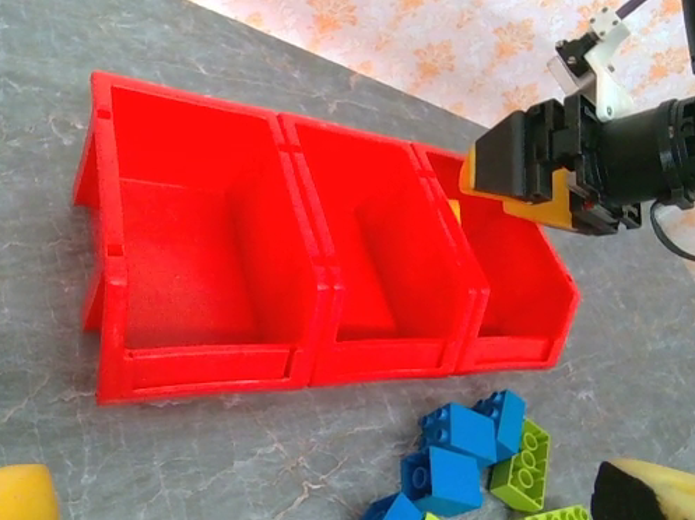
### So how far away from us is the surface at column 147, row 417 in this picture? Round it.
Its depth is about 29 cm.

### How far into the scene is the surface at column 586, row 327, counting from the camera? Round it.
Roughly 59 cm.

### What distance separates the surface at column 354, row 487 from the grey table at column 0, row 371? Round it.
My estimate is 21 cm.

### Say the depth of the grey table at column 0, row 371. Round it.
Its depth is about 27 cm.

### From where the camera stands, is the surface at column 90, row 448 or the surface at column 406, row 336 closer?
The surface at column 90, row 448 sits closer.

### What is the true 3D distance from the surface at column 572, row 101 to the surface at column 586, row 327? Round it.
Approximately 30 cm.

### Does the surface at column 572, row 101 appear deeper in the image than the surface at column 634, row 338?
no

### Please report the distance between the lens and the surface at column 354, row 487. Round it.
34 cm from the camera.

